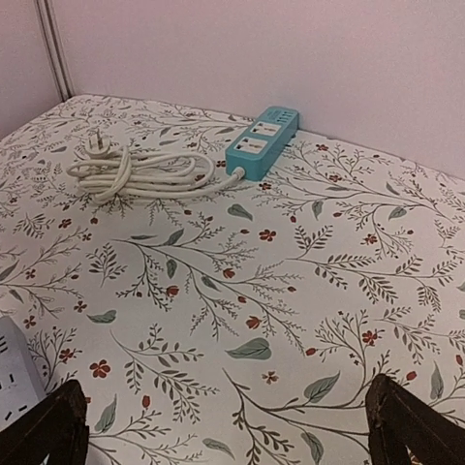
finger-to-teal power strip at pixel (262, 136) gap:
372 millimeters
